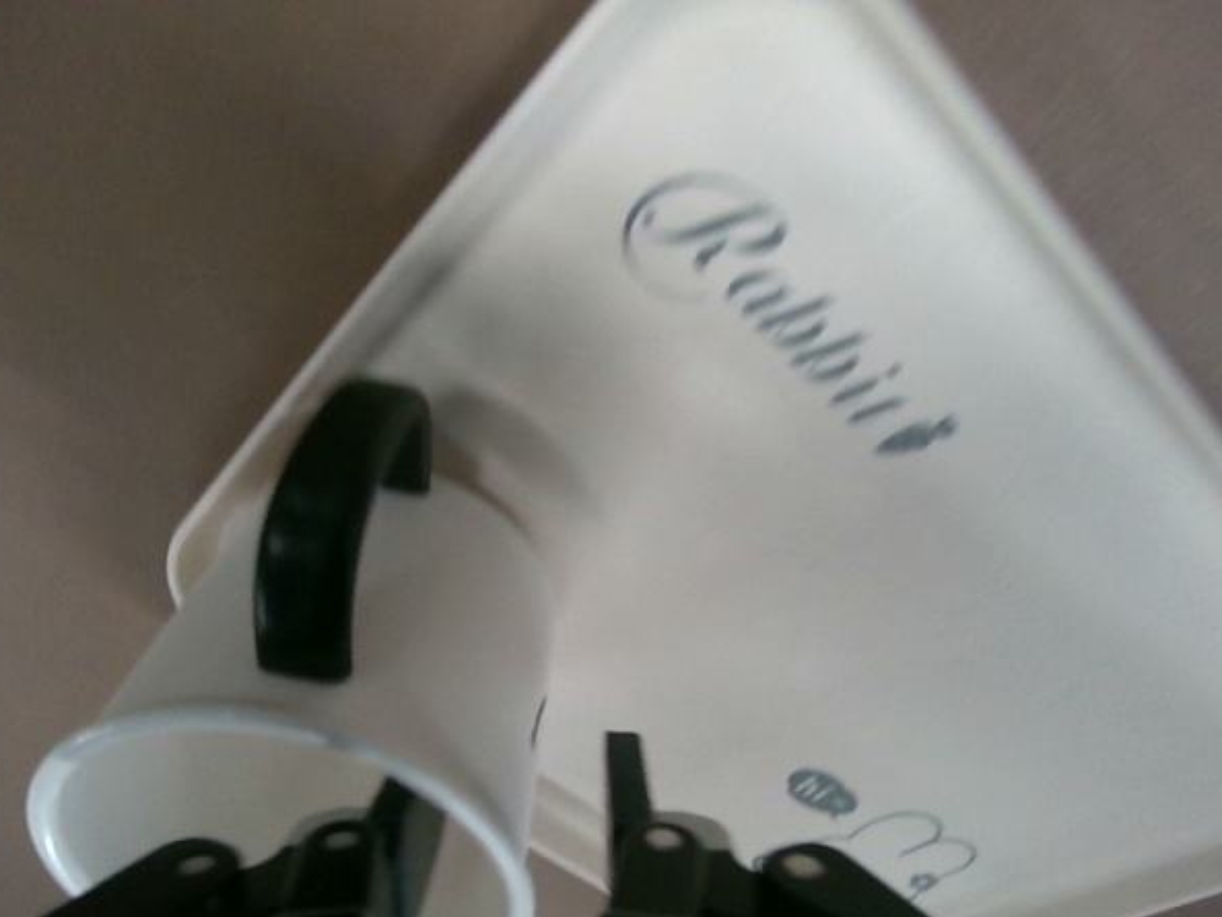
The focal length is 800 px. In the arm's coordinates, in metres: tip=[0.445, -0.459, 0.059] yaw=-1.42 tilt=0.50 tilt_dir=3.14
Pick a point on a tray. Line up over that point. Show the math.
Tray: at (860, 474)
Where the gripper would land: (521, 805)
Gap right in the picture ≈ 0.074 m
Gap up in the picture ≈ 0.043 m
Picture right, in the arm's axes = (cos(yaw), sin(yaw)) = (cos(-1.42), sin(-1.42)) = (0.150, -0.989)
Picture up, in the arm's axes = (-sin(yaw), cos(yaw)) = (0.989, 0.150)
Move = gap right × picture right + gap up × picture up = 0.074 × (0.150, -0.989) + 0.043 × (0.989, 0.150) = (0.054, -0.067) m
New position = tip + move = (0.445, -0.459) + (0.054, -0.067) = (0.499, -0.526) m
Distance to move = √(0.054² + (-0.067)²) = 0.086 m
Lined up before moving (within 0.02 m)? 0.086 ≥ 0.02, so no
